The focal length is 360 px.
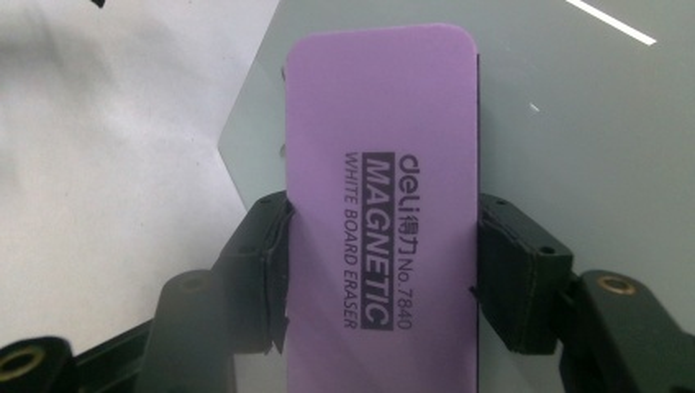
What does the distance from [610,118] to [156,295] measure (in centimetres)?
18.5

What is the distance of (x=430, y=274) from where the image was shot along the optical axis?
77 millimetres

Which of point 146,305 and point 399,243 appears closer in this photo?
point 399,243

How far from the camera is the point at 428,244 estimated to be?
7.8cm

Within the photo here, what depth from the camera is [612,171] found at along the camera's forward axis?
89 millimetres

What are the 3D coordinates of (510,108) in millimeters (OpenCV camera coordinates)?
(49, -26, 106)

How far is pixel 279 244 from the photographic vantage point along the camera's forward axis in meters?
0.074

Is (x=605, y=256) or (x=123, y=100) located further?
(x=123, y=100)

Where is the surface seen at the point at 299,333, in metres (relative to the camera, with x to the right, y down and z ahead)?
(-0.011, 0.033, 0.085)

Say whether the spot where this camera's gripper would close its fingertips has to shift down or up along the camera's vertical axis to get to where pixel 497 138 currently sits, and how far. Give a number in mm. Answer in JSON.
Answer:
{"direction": "up", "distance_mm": 24}

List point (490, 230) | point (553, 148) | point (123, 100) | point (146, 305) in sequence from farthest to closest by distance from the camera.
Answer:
point (123, 100), point (146, 305), point (553, 148), point (490, 230)

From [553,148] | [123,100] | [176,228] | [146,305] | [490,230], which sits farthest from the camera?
[123,100]

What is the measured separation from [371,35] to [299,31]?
0.328 ft

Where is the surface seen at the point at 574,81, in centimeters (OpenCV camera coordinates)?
(6.1, -3.1, 9.4)

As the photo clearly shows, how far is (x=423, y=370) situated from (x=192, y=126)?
0.713ft

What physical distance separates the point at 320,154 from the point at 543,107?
6.5cm

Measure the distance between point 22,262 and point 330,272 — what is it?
16.5cm

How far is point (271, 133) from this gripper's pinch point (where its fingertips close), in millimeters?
96

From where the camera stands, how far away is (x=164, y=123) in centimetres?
23.4

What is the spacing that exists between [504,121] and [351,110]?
0.052m

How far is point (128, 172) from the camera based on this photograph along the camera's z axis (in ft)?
0.670

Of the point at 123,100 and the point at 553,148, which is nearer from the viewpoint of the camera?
the point at 553,148

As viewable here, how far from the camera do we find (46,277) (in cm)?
16.0

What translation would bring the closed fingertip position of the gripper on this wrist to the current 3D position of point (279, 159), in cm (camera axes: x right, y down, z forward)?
(-4.3, -2.5, 6.8)

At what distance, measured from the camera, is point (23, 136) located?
0.204 m

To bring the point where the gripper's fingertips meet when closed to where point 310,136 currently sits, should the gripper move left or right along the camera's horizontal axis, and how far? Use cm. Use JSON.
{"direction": "left", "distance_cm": 1.7}

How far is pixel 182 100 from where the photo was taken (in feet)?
0.825
